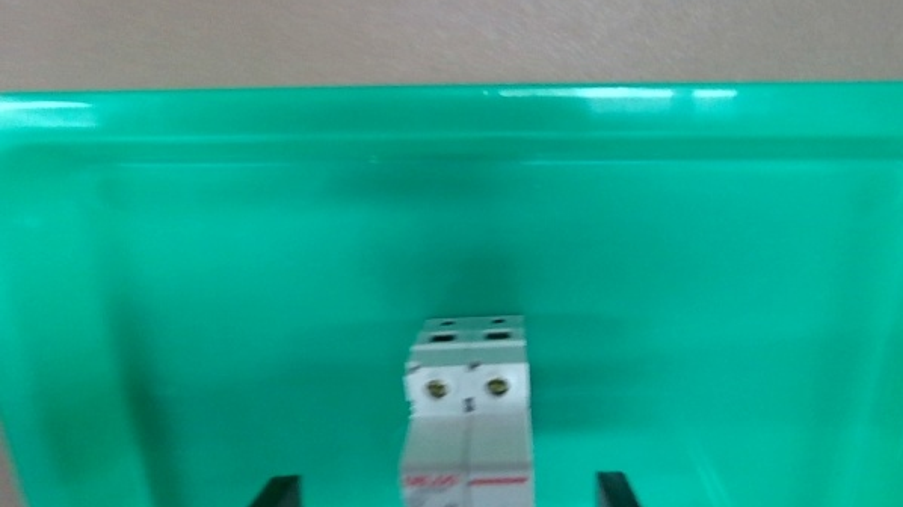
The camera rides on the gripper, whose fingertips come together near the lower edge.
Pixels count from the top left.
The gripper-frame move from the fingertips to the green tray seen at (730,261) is 9.4 centimeters to the right, 6.1 centimeters up and 4.1 centimeters forward.
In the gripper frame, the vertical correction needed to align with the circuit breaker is 1.2 centimeters up.
